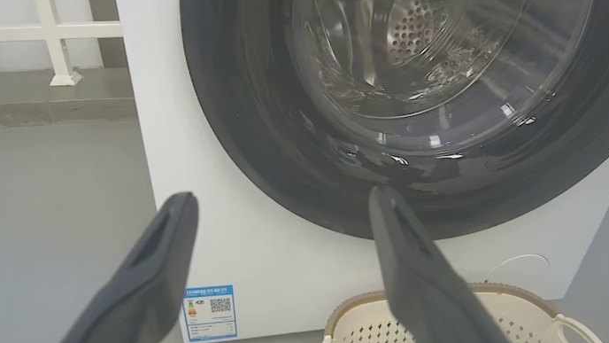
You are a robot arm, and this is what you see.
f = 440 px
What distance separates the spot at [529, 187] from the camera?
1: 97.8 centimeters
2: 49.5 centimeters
2
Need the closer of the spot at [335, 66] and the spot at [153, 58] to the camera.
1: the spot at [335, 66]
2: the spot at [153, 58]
2
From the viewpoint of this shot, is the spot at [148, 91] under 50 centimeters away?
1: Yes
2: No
1
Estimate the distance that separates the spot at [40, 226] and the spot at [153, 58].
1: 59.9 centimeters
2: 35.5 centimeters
1
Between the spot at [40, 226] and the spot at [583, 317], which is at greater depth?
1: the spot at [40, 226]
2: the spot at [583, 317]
1
